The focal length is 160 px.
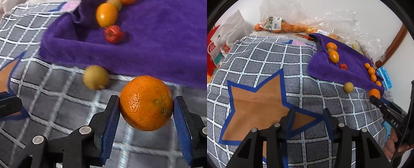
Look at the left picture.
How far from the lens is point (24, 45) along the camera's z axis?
0.272 m

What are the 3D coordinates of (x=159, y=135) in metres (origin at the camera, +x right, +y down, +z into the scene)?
(0.049, 0.050, 0.140)

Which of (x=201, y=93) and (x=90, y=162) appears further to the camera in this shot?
(x=201, y=93)

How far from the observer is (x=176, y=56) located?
0.453 ft

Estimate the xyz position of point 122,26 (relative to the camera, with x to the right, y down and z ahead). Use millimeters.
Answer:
(26, -83, 223)

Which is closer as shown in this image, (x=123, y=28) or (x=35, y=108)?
(x=35, y=108)

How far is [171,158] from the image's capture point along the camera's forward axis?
0.410ft

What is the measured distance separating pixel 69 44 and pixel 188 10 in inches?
7.48

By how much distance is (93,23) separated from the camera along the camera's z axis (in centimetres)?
23.6

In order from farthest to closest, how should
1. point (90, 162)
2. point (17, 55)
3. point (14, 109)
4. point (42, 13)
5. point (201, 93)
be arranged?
1. point (42, 13)
2. point (17, 55)
3. point (14, 109)
4. point (201, 93)
5. point (90, 162)

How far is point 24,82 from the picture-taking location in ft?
0.701

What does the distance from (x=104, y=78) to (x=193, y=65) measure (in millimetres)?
90

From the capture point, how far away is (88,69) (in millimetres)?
175

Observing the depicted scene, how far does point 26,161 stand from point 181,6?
0.279 meters

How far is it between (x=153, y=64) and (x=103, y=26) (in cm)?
10.6

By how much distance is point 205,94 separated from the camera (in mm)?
143

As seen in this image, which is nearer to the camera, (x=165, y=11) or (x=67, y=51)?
(x=67, y=51)

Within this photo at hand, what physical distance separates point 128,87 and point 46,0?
0.364m

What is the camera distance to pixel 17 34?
29.8 cm

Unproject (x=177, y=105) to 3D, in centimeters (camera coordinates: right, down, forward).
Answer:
(4.7, 1.5, 9.5)

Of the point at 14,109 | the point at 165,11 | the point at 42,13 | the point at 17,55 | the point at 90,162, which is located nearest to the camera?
the point at 90,162

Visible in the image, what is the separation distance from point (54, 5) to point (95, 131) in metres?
0.321

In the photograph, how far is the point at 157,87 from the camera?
0.346 feet
